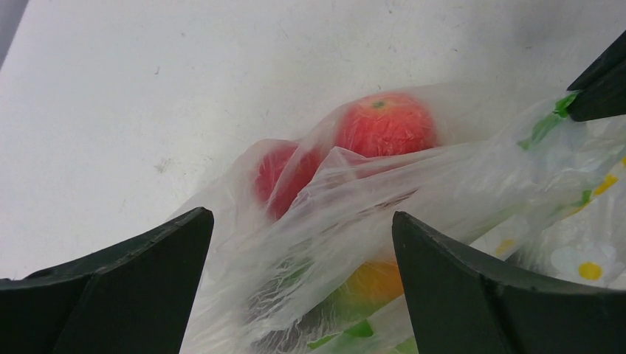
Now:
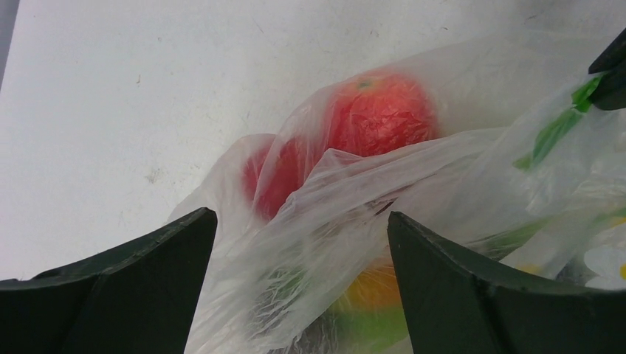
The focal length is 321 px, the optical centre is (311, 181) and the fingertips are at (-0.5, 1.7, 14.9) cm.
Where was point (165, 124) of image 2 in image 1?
[181, 115]
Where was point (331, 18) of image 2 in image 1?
[354, 31]
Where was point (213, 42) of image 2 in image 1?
[238, 42]
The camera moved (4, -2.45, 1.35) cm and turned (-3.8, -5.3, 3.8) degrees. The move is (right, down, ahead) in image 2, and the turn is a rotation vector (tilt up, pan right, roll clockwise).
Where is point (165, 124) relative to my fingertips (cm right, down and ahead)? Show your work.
Same point in image 1: (181, 115)
Lens distortion: small
Without the rotation = (181, 115) rotated by (3.8, 5.3, -3.8) degrees = (208, 103)
Disparity in x = 208 - 165 = 43 px
Pixels from centre = 208 - 311 = -103 px
Depth = (focal length * move right - pixels from centre * move ahead) / disparity = (321 * 4 - (-103) * 1.35) / 43 = (1284 - (-139.05)) / 43 = 1423.05 / 43 = 33.1 cm
Right of the camera = (x - centre x) * depth / focal length = (165 - 311) * 33.1 / 321 = -15.1 cm
Down from the camera = (y - centre y) * depth / focal length = (124 - 181) * 33.1 / 321 = -5.9 cm
Offset = (right, down, depth) - fingertips = (-15.1, -5.9, 33.1) - (-0.5, 1.7, 14.9) = (-14.6, -7.6, 18.2) cm
Would closing now pinch that exact spot? no
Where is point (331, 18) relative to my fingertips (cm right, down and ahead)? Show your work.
Same point in image 1: (354, 31)
Lens distortion: small
Without the rotation = (354, 31) rotated by (3.8, 5.3, -3.8) degrees = (375, -2)
Disparity in x = 375 - 331 = 44 px
Pixels from centre = 375 - 311 = 64 px
Depth = (focal length * move right - pixels from centre * move ahead) / disparity = (321 * 4 - 64 * 1.35) / 44 = (1284 - 86.4) / 44 = 1197.6 / 44 = 27.2 cm
Right of the camera: about 1.8 cm
Down from the camera: about -14.0 cm
Offset = (right, down, depth) - fingertips = (1.8, -14.0, 27.2) - (-0.5, 1.7, 14.9) = (2.3, -15.7, 12.3) cm
Would closing now pinch that exact spot? no
